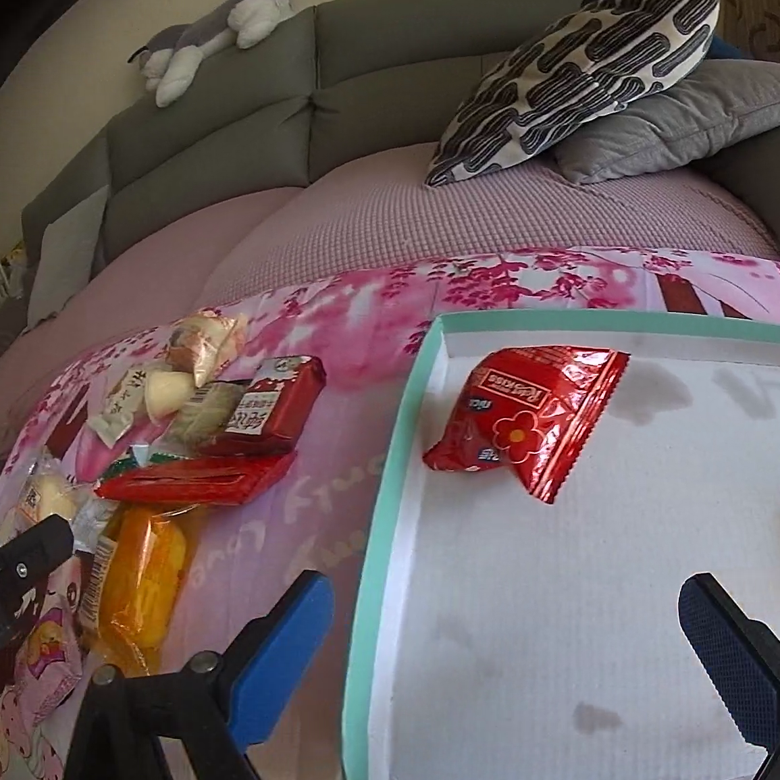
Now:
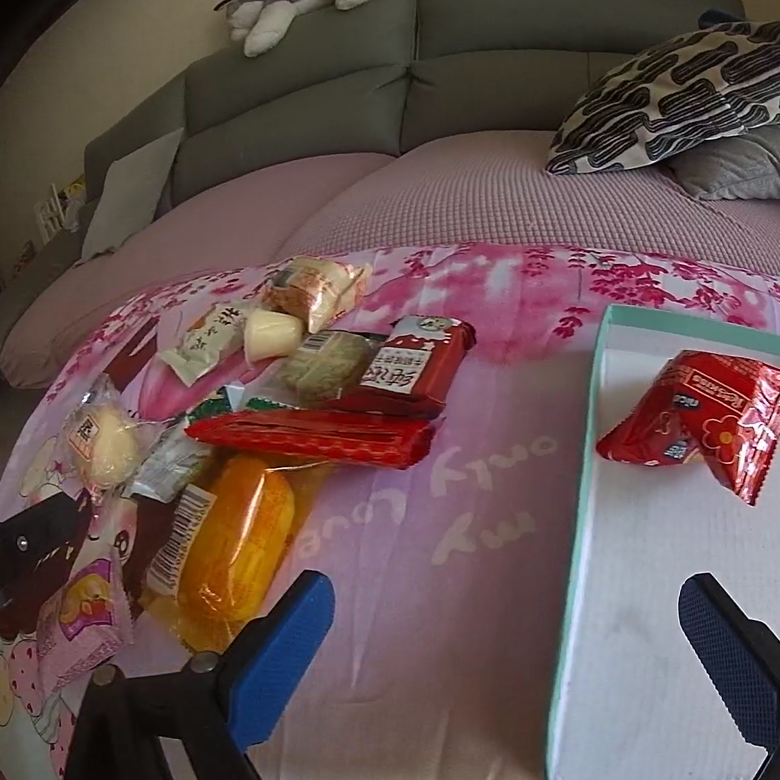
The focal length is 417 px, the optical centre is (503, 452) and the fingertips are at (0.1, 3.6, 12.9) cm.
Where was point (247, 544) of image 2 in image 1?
[144, 580]
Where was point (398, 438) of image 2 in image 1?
[240, 477]
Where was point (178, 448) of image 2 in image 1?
[95, 506]
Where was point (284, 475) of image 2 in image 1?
[169, 519]
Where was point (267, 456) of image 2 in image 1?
[152, 505]
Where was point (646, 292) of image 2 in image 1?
[501, 292]
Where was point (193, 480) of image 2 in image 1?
[104, 532]
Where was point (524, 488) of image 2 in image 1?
[358, 508]
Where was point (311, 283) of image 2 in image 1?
[194, 341]
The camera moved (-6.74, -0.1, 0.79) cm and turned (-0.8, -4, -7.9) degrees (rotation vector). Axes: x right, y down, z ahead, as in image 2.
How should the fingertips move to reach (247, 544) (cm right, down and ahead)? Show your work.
Match in image 1: (144, 580)
Lens distortion: too large to triangulate
Depth ≈ 14.2 cm
Right of the camera ≈ -10.3 cm
Down from the camera ≈ 3.7 cm
From the fingertips = (right, down, depth) - fingertips = (-10.3, 3.7, 14.2) - (0.1, 3.6, 12.9) = (-10.4, 0.1, 1.3) cm
Would closing now pinch that exact spot? no
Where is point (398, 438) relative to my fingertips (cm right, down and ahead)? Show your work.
Match in image 1: (240, 477)
Lens distortion: too large to triangulate
Depth ≈ 16.8 cm
Right of the camera = (x - centre x) * depth / focal length = (398 - 503) * 16.8 / 417 = -4.2 cm
Down from the camera = (y - centre y) * depth / focal length = (438 - 452) * 16.8 / 417 = -0.6 cm
From the fingertips = (right, down, depth) - fingertips = (-4.2, -0.6, 16.8) - (0.1, 3.6, 12.9) = (-4.3, -4.2, 3.9) cm
Would closing now pinch that exact spot? no
